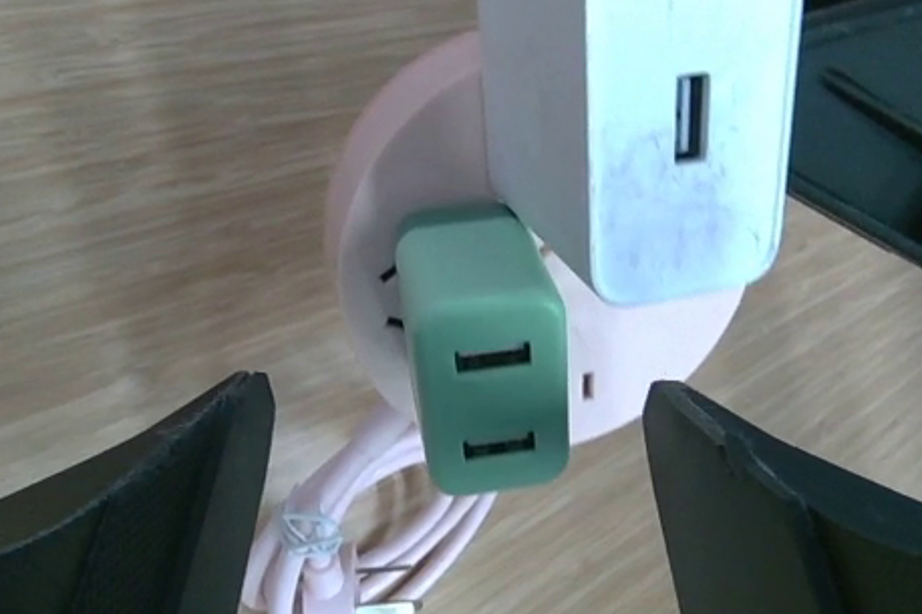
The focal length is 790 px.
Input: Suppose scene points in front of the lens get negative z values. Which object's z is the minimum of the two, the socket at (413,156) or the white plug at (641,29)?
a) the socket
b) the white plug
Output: a
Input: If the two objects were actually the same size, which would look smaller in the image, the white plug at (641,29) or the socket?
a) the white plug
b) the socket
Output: b
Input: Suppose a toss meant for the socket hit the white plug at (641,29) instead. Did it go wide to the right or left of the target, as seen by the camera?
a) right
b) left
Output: a
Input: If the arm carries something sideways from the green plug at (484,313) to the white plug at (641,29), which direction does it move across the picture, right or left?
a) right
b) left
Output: a
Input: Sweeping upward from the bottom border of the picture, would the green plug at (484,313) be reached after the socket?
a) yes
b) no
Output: b
